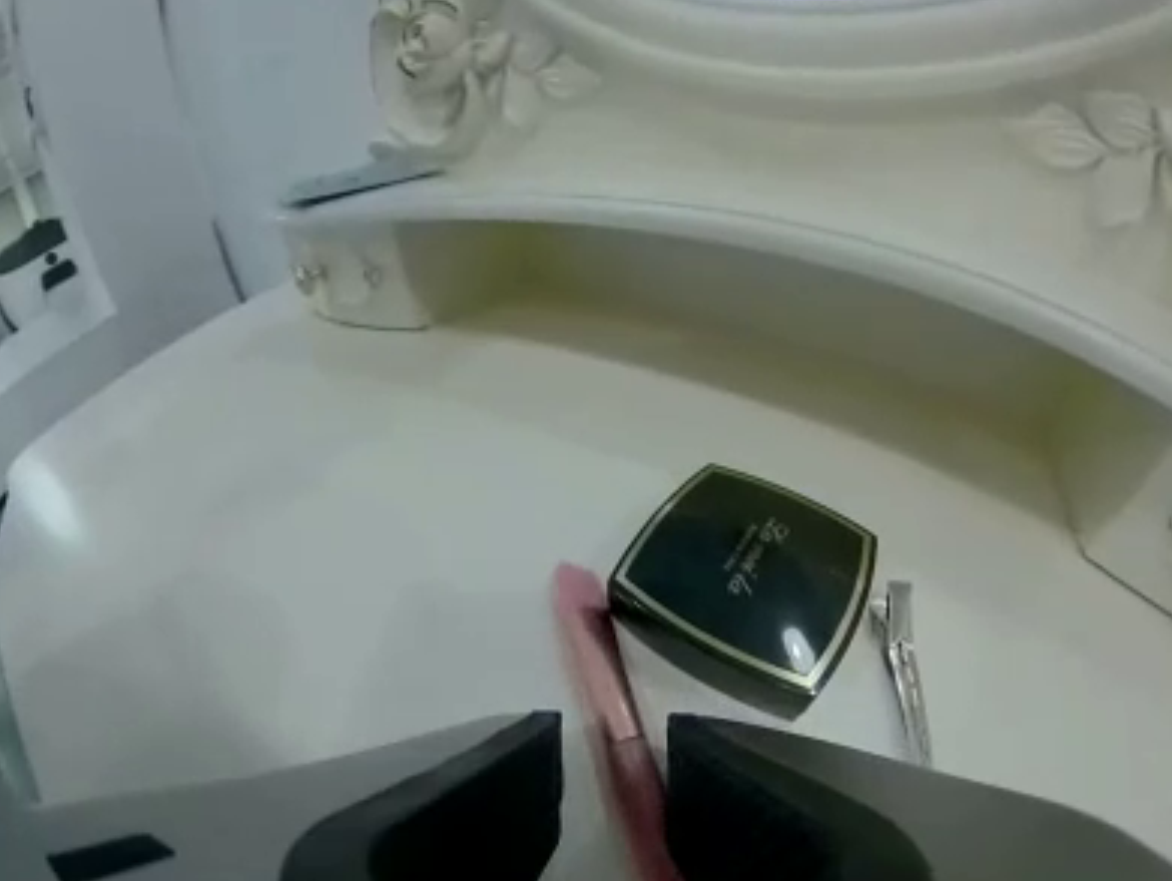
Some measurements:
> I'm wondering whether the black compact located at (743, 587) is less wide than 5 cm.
No
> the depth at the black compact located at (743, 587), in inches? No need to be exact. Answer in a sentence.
The range from the camera to the black compact located at (743, 587) is 5 in.
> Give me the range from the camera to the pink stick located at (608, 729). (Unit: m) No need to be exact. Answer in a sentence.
The pink stick located at (608, 729) has a depth from the camera of 0.11 m.
